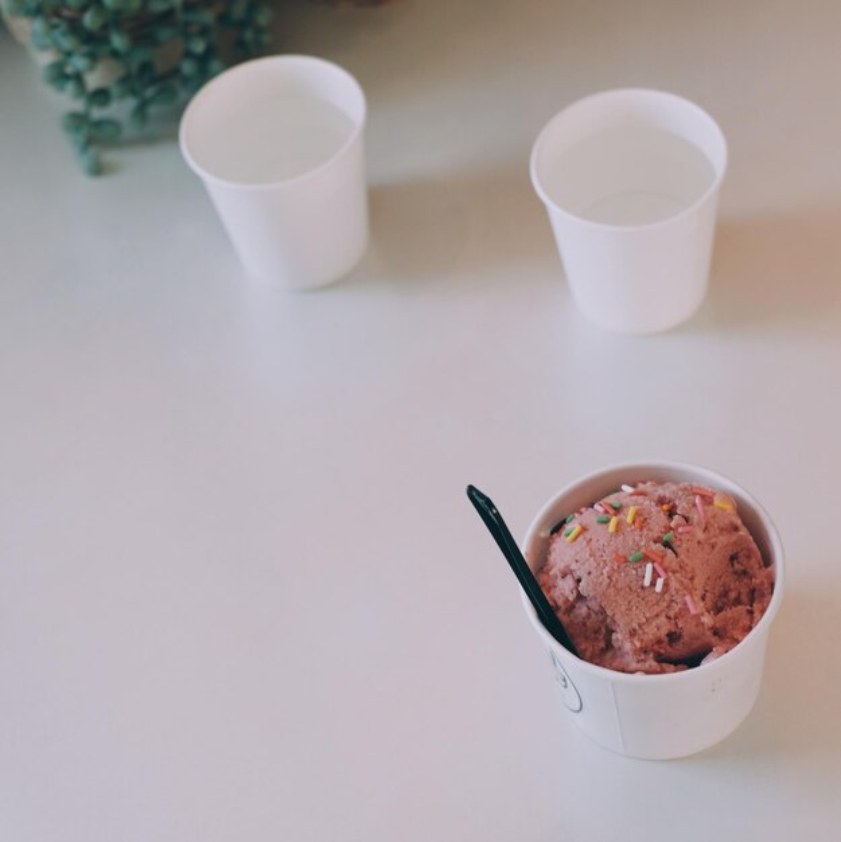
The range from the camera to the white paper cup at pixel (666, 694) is 720 mm.
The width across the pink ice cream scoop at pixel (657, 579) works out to 80 mm.
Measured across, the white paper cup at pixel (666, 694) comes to 104 mm.
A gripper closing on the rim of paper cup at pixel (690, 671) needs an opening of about 91 mm.
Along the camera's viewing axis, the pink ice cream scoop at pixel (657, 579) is 725 mm out.
